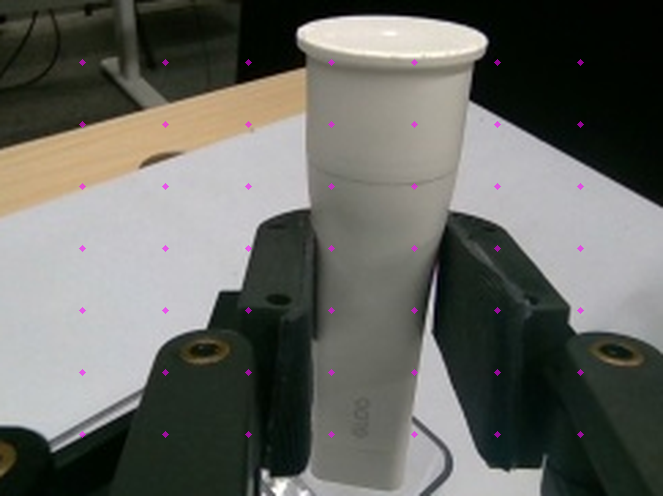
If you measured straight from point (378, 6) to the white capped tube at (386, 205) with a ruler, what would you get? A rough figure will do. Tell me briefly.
About 107 centimeters.
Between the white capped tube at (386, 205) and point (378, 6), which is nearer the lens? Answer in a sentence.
The white capped tube at (386, 205) is in front.
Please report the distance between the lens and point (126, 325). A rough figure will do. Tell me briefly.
Estimated at 29 centimeters.
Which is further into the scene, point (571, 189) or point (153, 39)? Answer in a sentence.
That's point (153, 39).
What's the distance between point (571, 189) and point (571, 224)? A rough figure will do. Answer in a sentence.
The distance is about 5 centimeters.
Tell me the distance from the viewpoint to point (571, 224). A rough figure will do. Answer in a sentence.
I'd say 40 centimeters.
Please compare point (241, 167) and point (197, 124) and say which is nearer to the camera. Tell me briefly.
Point (241, 167), I think.
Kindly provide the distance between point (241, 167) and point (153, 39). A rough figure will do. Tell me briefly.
About 182 centimeters, straight-line.
